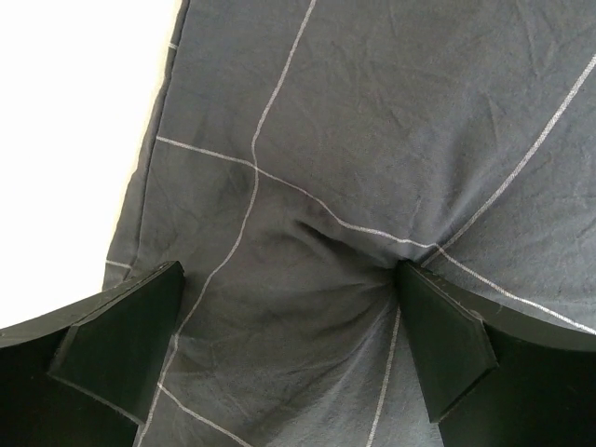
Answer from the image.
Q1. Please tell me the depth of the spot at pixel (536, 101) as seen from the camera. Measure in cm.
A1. Approximately 12.4 cm

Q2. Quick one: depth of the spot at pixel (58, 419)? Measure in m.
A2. Approximately 0.077 m

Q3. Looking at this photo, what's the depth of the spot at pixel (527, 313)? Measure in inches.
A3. Approximately 5.1 in

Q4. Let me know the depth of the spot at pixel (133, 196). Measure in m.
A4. Approximately 0.149 m

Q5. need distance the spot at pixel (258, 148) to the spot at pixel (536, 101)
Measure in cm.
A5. Approximately 9.9 cm

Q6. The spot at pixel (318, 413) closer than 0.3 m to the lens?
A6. Yes

